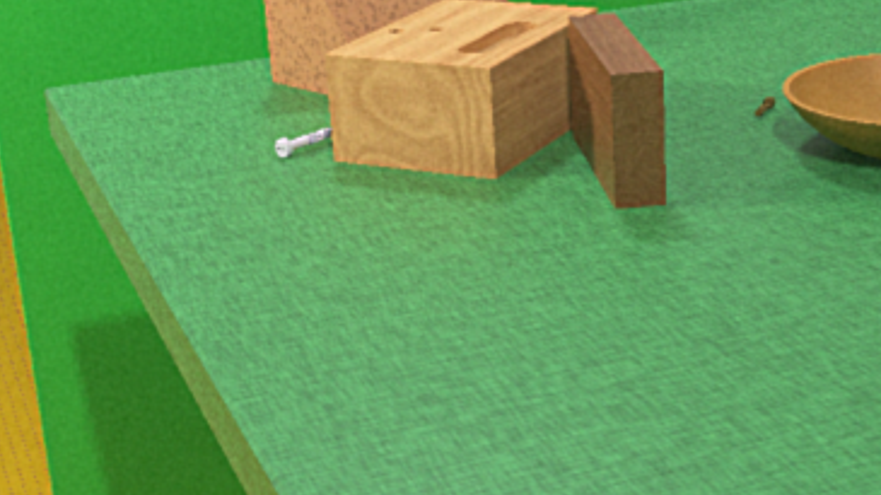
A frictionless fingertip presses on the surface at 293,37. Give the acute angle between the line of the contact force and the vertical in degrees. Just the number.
90
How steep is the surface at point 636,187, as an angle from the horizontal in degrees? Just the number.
90
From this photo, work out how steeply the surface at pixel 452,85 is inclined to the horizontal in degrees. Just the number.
90
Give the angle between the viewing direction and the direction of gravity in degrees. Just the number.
70
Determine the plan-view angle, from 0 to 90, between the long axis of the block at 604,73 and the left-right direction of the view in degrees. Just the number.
84
